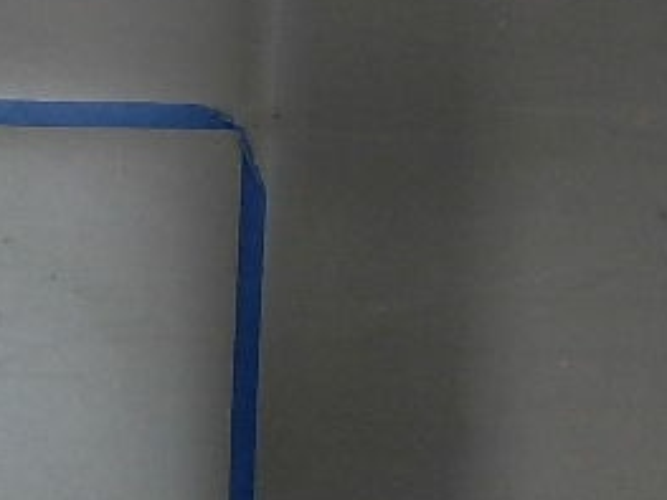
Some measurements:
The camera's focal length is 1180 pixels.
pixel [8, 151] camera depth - 17.5 in.
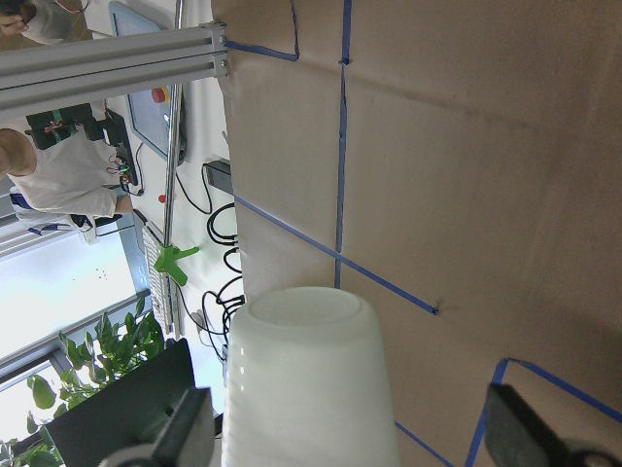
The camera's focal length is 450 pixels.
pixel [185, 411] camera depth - 5.1 in.
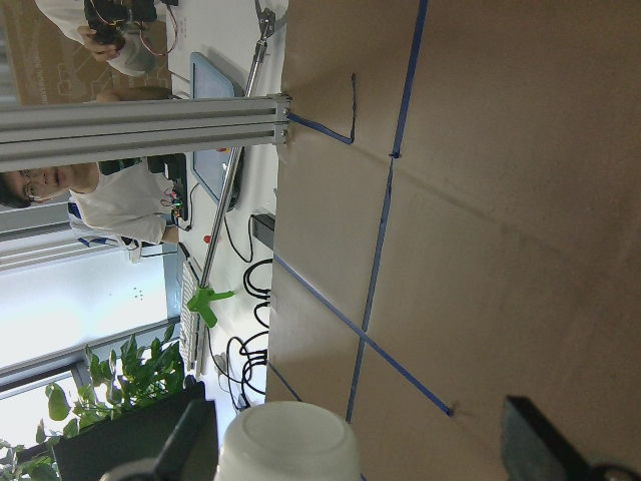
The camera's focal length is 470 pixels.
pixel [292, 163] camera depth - 26.8 in.
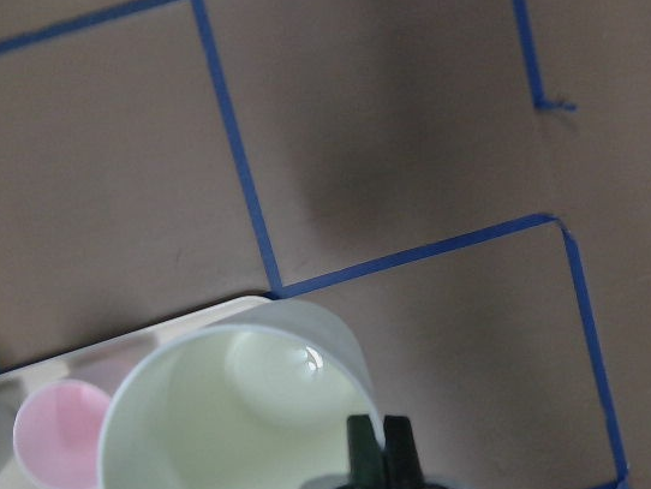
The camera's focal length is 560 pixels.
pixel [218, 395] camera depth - 8.6 in.
